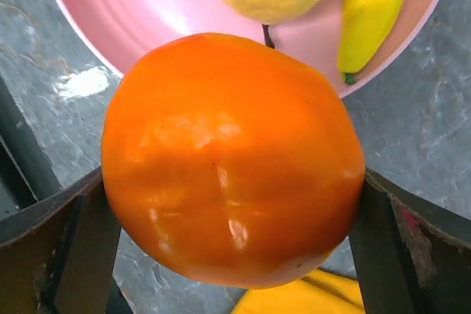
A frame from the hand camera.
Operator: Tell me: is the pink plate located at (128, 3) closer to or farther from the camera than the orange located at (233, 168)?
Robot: Farther
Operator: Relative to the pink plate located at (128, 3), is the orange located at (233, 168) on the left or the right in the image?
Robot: Right
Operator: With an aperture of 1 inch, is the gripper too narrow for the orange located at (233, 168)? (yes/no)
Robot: Yes
